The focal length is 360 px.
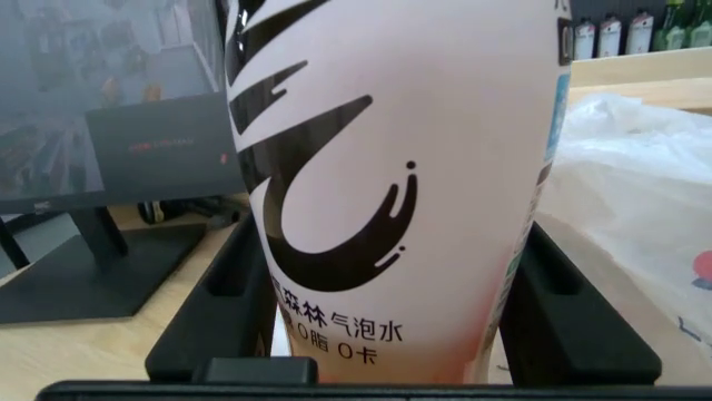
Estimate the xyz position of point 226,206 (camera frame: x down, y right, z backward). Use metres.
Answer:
(0.011, -0.210, -0.593)

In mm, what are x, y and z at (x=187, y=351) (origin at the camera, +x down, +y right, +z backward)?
(29, -32, -68)

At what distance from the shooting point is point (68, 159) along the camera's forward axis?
1.338 ft

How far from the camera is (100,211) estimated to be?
1.537ft

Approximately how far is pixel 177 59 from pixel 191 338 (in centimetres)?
37.6

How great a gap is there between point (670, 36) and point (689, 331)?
175.4cm

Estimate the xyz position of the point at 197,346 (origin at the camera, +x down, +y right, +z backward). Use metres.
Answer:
(0.028, -0.030, -0.069)

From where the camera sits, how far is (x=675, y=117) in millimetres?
194

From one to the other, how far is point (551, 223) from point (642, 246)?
5.1cm

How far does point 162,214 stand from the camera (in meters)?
0.596

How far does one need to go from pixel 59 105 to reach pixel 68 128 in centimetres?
2.6

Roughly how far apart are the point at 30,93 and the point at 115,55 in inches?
4.38

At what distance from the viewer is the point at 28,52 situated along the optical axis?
1.270 feet

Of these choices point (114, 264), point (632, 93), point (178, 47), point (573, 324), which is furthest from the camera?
point (114, 264)

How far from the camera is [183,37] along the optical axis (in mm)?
366

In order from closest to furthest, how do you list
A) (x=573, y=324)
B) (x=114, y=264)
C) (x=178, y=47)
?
(x=573, y=324) < (x=178, y=47) < (x=114, y=264)

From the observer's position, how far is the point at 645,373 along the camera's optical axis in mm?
64

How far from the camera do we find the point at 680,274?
0.222m

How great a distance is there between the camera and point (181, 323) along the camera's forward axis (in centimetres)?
7.5

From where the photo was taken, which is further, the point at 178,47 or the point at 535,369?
the point at 178,47

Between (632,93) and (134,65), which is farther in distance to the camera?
(134,65)

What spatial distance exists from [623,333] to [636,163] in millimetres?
159
